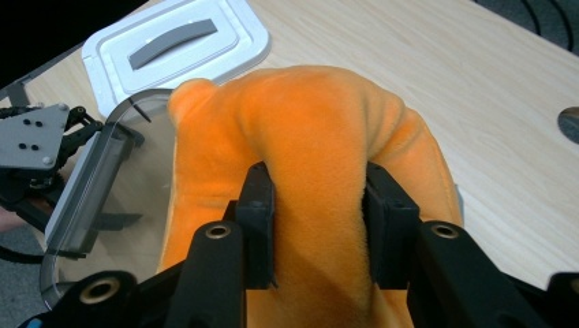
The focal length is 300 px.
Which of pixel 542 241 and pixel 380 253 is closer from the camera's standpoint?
pixel 380 253

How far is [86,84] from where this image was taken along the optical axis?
1.317 feet

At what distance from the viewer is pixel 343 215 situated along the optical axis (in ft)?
0.271

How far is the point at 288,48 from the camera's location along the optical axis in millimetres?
395

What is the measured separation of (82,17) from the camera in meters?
0.515

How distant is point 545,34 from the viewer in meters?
1.156

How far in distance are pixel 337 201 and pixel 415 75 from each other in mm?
338

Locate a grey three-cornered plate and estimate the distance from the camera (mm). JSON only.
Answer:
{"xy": [27, 137], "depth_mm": 232}

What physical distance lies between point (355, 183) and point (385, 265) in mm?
23

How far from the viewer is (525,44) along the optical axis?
371 millimetres

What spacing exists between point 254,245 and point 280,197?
1.6 cm

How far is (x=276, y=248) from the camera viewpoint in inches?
3.42

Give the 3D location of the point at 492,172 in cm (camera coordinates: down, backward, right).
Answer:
(1.0, -31.4, 21.6)

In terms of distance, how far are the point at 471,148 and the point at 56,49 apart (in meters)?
0.671

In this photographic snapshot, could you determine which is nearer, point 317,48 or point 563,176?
point 563,176

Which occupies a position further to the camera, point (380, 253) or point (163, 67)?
point (163, 67)

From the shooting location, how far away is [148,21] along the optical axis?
43.4 cm

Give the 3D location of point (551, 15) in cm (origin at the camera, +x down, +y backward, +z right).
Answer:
(-59.3, -118.7, 105.1)
